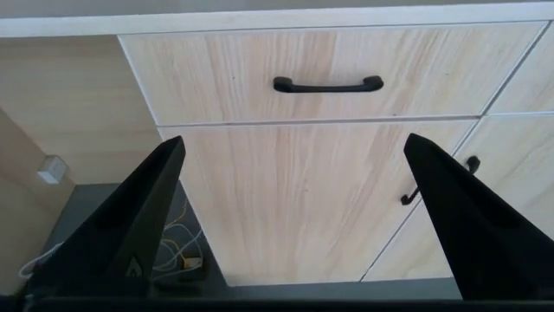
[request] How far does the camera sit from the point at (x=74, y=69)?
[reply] approximately 34 inches
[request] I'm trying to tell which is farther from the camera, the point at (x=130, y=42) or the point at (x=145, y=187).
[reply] the point at (x=130, y=42)
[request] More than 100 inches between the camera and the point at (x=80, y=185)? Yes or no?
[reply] no
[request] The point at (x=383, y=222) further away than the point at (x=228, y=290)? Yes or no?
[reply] no
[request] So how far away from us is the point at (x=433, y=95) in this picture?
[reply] approximately 16 inches
